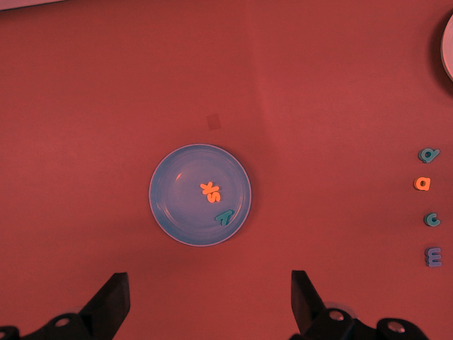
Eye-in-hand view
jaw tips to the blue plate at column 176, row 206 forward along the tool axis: 38.4cm.
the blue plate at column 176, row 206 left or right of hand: Left.
